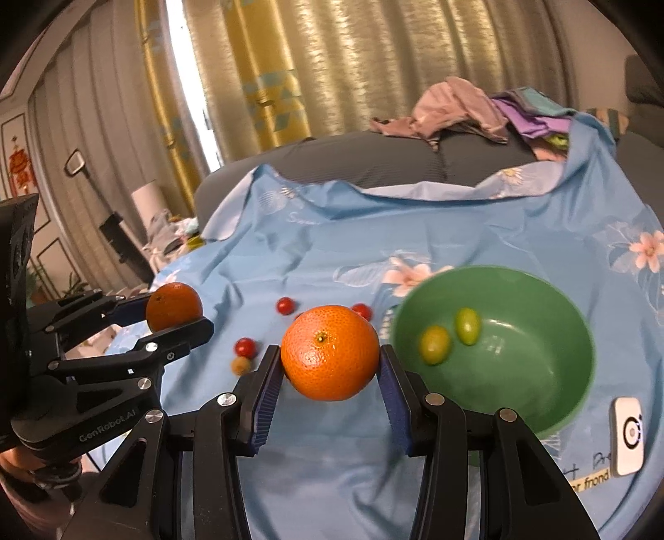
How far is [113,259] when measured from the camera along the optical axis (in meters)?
1.420

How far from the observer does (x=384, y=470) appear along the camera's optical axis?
0.161m

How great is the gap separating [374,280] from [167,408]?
0.342 metres

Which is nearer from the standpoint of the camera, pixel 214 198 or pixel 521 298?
pixel 521 298

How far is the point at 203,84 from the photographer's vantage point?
2.464ft

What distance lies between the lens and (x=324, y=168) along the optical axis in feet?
1.987

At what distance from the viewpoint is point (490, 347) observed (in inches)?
9.74

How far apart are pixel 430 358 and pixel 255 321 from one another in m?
0.266

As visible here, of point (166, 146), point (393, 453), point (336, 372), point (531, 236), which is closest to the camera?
point (336, 372)

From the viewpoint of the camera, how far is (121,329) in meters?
0.448

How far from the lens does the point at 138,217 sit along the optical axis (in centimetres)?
119.6

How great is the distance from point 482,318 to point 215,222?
2.374 ft

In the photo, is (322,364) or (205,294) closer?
(322,364)

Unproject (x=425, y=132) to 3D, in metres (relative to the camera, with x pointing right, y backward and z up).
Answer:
(0.237, -0.522, 0.379)

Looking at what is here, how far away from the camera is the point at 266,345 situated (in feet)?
1.131

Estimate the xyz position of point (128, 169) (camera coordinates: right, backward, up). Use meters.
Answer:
(-1.164, -1.013, 0.663)

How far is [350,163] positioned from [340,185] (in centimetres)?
7.7
